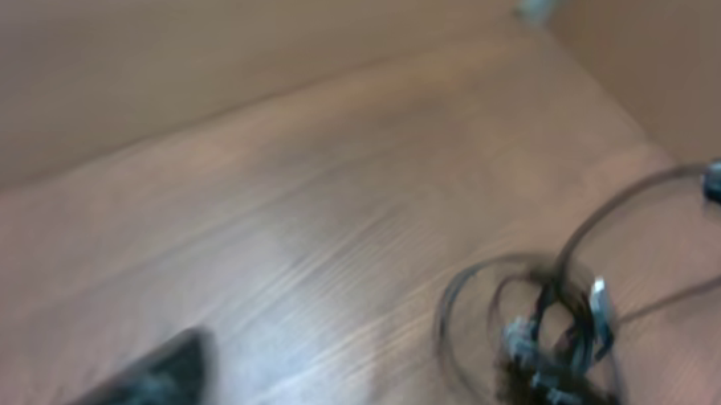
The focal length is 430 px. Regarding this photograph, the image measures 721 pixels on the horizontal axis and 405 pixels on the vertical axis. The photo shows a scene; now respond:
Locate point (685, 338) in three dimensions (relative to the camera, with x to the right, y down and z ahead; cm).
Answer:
(52.7, 22.0, 68.9)

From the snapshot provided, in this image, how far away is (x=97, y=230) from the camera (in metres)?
0.534

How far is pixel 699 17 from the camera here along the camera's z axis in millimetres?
748

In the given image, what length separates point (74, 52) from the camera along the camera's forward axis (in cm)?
43.8

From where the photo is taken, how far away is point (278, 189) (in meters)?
0.626

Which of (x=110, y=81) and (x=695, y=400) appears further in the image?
(x=695, y=400)

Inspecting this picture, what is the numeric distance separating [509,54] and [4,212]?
3.006ft

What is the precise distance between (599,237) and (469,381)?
1.205 feet

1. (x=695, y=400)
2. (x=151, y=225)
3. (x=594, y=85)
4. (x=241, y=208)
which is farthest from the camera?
(x=594, y=85)

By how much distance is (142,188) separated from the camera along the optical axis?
0.575 meters

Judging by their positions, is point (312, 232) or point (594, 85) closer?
point (312, 232)

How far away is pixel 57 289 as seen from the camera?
49.3cm

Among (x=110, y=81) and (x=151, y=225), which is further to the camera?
(x=151, y=225)

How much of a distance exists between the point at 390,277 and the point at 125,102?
0.410 metres

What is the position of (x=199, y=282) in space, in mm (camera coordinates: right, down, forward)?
(-201, 100, 537)

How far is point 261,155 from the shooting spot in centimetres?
64.7

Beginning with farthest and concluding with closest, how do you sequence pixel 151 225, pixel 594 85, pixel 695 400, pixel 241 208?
pixel 594 85 → pixel 695 400 → pixel 241 208 → pixel 151 225

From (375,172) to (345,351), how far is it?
278mm

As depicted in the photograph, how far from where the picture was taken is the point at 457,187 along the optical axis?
28.06 inches

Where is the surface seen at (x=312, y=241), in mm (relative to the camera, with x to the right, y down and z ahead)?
(-67, 55, 602)

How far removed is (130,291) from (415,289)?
36.5 cm

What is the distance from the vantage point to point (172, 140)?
0.620 meters

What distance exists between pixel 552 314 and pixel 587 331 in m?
0.059
